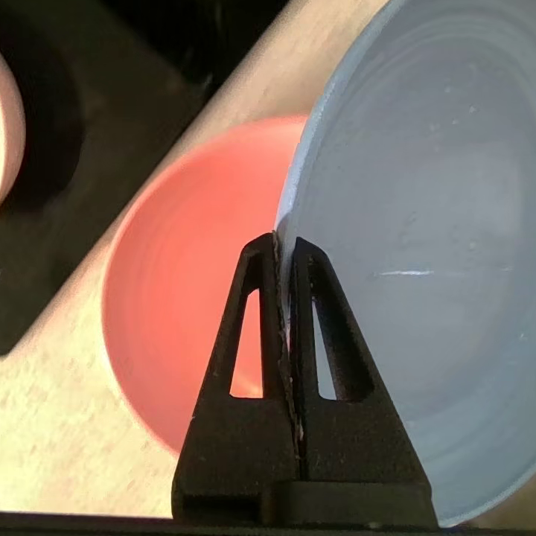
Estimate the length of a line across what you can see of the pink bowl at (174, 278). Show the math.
Physical size ~ 14.6 cm
Edge pixels: (125, 397), (238, 127)
Apparent size = sqrt((238 - 125)**2 + (397 - 127)**2) = 293 px
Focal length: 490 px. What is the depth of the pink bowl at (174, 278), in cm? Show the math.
Depth = focal length * physical size / apparent size = 490 * 14.6 / 293 = 24.4 cm
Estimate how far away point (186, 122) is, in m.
0.233
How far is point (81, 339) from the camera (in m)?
0.273
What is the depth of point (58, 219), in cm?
24.8
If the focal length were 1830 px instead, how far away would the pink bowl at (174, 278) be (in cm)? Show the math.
Depth = focal length * physical size / apparent size = 1830 * 14.6 / 293 = 91.2 cm
